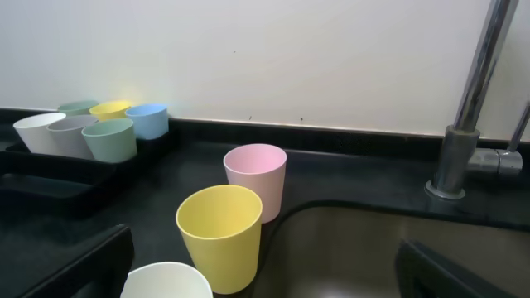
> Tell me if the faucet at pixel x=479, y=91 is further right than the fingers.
yes
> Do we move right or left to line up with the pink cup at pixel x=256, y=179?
left
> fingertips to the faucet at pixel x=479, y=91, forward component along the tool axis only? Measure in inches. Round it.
11 in
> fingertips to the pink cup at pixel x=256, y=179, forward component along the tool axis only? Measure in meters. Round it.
0.17 m
